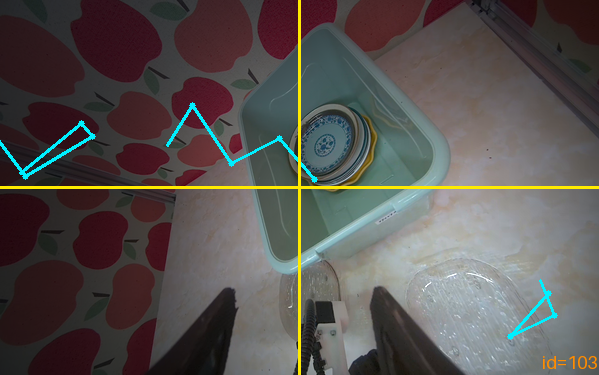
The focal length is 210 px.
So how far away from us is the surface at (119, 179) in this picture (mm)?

about 804 millimetres

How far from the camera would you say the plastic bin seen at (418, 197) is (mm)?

about 210 millimetres

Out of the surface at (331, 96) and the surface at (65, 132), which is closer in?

the surface at (331, 96)

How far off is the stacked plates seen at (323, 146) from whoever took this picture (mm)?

about 482 millimetres

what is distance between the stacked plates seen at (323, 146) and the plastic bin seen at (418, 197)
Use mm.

about 294 millimetres

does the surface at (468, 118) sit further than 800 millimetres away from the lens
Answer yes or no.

no

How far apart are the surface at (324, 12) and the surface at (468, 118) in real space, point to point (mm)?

about 363 millimetres

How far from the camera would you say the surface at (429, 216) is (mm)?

about 364 millimetres

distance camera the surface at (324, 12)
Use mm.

about 469 millimetres

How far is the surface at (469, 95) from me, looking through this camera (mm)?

about 389 millimetres

